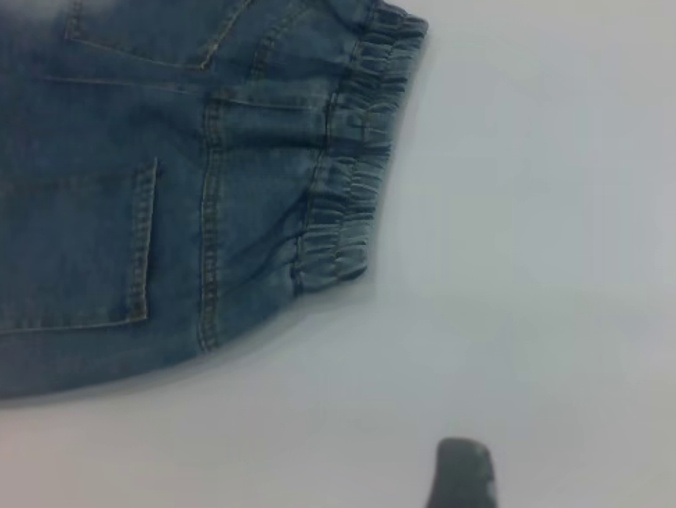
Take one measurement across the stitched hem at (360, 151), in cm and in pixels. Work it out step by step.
Actual size ~ 3.9 cm
Edges: (327, 143), (388, 159)
Size in the image = sqrt((388 - 327)**2 + (159 - 143)**2) = 63 px
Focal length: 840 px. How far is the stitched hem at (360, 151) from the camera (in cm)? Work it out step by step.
Depth = focal length * actual size / size in the image = 840 * 3.9 / 63 = 52.0 cm
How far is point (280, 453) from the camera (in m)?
0.429
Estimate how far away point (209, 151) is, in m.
0.536
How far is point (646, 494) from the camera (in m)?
0.405
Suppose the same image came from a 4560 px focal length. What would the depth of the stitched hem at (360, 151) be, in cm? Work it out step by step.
Depth = focal length * actual size / size in the image = 4560 * 3.9 / 63 = 282.3 cm
